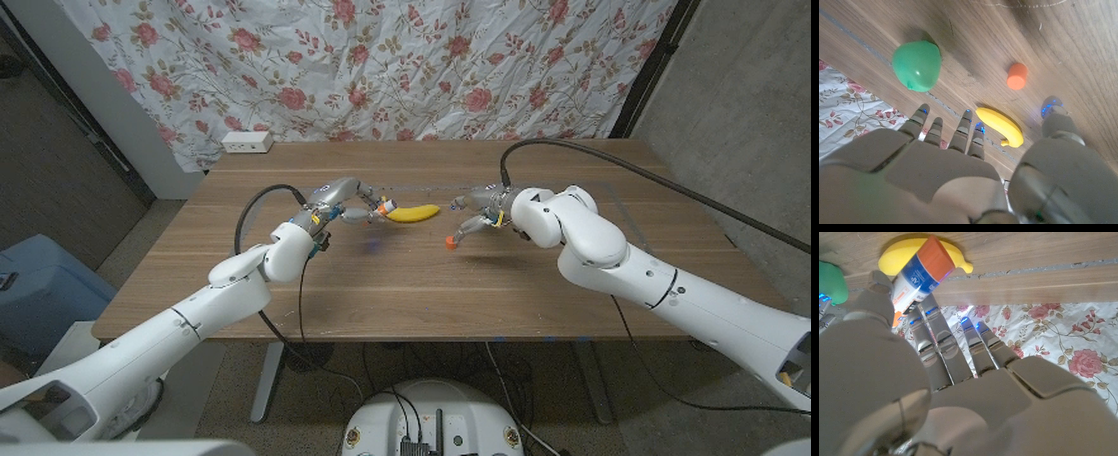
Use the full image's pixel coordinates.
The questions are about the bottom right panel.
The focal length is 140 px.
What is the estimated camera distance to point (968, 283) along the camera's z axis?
0.352 metres

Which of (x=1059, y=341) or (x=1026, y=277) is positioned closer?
(x=1026, y=277)

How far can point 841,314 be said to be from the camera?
2.647 feet

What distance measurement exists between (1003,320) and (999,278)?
0.238m

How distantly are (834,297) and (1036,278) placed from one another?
42.7cm

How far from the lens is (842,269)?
0.301 meters

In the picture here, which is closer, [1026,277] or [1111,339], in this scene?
[1026,277]

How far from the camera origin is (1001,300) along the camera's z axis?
1.594 ft

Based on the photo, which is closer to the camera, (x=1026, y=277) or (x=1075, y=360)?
(x=1026, y=277)

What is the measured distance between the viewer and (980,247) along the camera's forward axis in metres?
0.212

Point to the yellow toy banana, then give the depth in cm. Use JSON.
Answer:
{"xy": [894, 258], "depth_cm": 20.5}

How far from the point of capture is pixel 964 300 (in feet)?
1.703

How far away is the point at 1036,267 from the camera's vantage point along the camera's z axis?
0.862 feet

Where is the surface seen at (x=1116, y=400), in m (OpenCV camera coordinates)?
(0.407, 0.143, 0.404)

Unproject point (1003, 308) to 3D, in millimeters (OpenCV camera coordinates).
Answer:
(131, -124, 545)

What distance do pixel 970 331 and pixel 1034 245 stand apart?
0.162 metres

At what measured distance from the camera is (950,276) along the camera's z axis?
31.5cm

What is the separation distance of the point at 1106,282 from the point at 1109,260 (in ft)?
0.339
